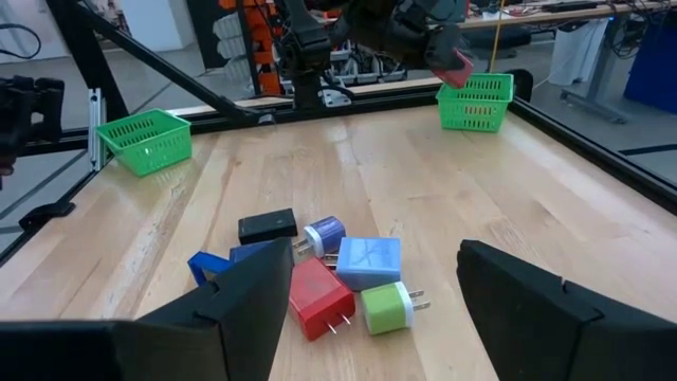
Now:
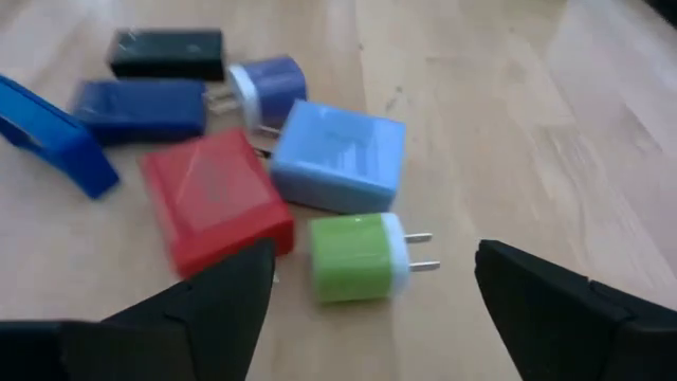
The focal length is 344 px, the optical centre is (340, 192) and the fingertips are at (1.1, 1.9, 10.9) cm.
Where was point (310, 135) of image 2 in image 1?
[353, 253]
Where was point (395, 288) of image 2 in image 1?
[408, 320]
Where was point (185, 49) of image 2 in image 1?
[276, 223]
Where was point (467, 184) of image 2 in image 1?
[442, 264]
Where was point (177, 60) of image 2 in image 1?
[274, 229]
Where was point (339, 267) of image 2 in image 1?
[376, 312]
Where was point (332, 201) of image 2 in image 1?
[370, 283]
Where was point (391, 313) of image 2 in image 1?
[412, 337]
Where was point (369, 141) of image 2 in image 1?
[383, 250]
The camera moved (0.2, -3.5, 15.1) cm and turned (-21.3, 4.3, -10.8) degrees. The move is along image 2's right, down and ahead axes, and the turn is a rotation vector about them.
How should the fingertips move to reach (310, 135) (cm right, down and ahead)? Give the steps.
Match in image 1: (353, 253)
Lens distortion: small, but the point shifts too little to triangulate reliably
Depth: about 15.3 cm
Right of the camera = (x - centre x) * depth / focal length = (310 - 340) * 15.3 / 344 = -1.3 cm
Down from the camera = (y - centre y) * depth / focal length = (135 - 192) * 15.3 / 344 = -2.5 cm
From the fingertips = (right, down, depth) - fingertips = (-1.3, -2.5, 15.3) - (1.1, 1.9, 10.9) = (-2.4, -4.4, 4.4) cm
Between the fingers? no
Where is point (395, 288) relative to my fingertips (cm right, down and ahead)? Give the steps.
Match in image 1: (408, 320)
Lens distortion: small
Without the rotation = (408, 320) rotated by (21.3, -4.3, 10.8) degrees = (366, 194)
Disparity in y = 194 - 288 = -94 px
Pixels from centre = 194 - 192 = 2 px
Depth = (focal length * move down - pixels from centre * move ahead) / disparity = (344 * (-3.5) - 2 * 15.1) / (-94) = (-1204 - 30.2) / (-94) = -1234.2 / (-94) = 13.1 cm
Right of the camera = (x - centre x) * depth / focal length = (395 - 340) * 13.1 / 344 = 2.1 cm
Down from the camera = (y - centre y) * depth / focal length = (288 - 192) * 13.1 / 344 = 3.7 cm
From the fingertips = (right, down, depth) - fingertips = (2.1, 3.7, 13.1) - (1.1, 1.9, 10.9) = (1.0, 1.8, 2.2) cm
Between the fingers? no
